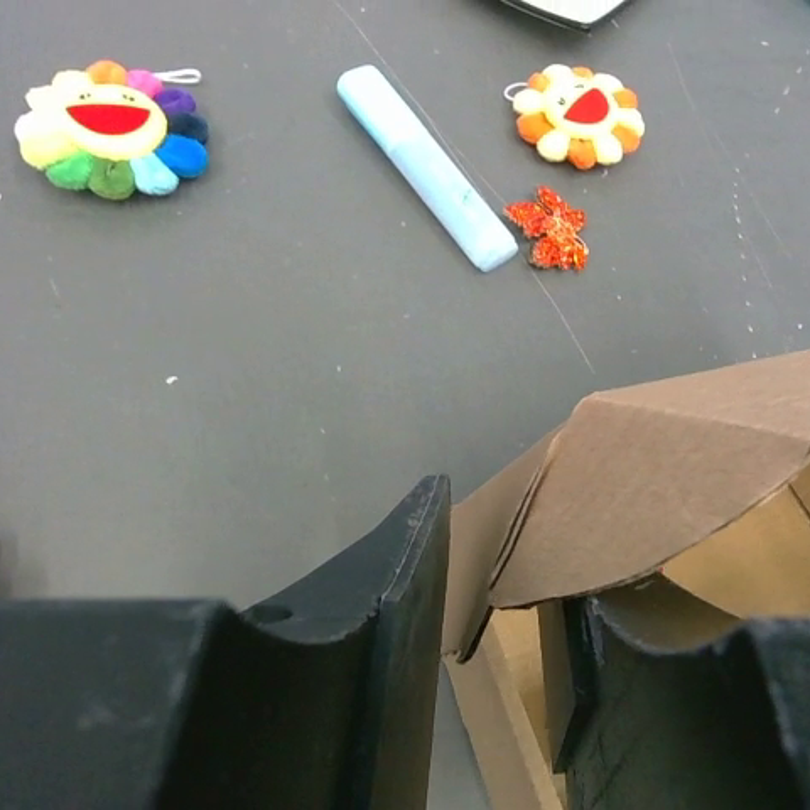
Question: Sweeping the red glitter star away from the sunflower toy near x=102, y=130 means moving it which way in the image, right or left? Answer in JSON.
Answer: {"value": "right"}

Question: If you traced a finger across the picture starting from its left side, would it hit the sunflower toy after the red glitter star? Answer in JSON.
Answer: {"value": "no"}

